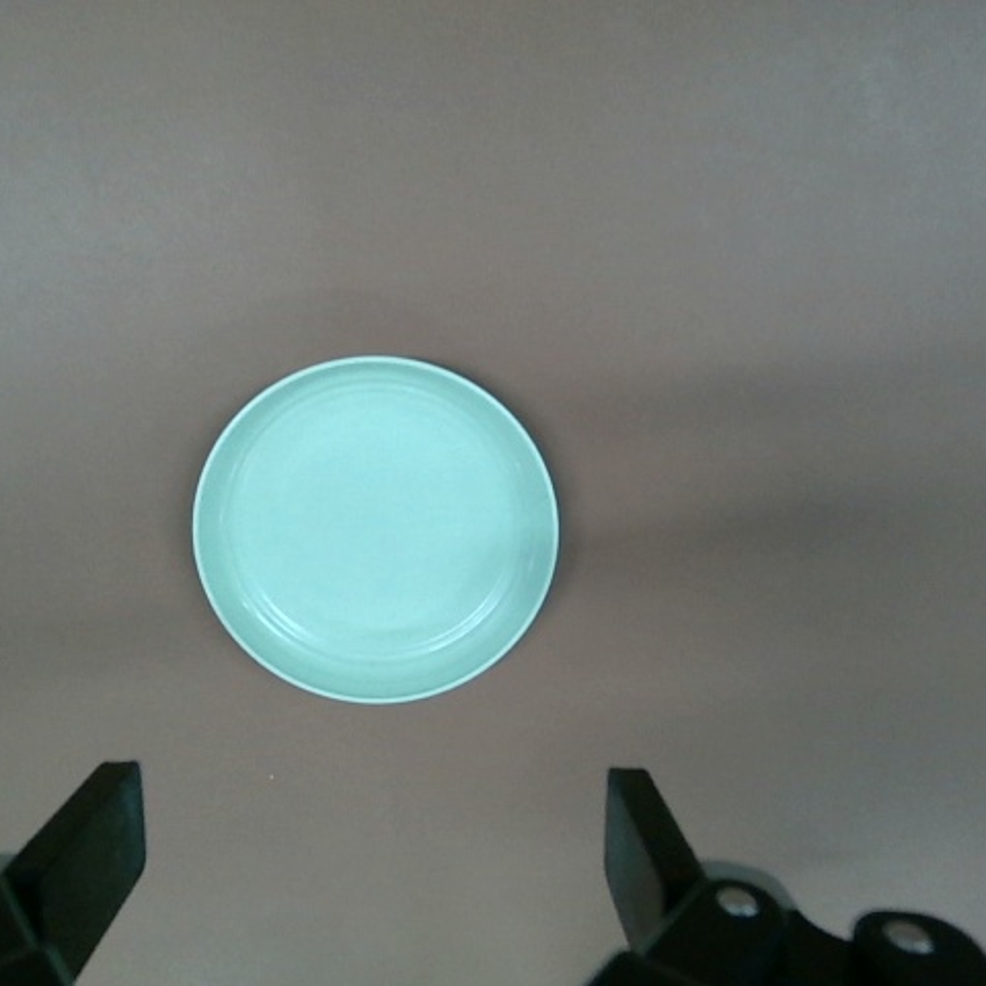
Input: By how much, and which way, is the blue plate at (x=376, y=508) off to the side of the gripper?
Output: Left 0.019 metres.
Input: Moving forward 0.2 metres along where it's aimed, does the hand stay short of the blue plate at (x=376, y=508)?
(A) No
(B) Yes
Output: (B)
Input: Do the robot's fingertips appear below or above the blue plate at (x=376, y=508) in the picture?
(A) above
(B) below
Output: (B)
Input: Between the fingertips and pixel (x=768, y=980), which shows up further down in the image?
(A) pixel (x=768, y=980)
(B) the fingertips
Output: (A)
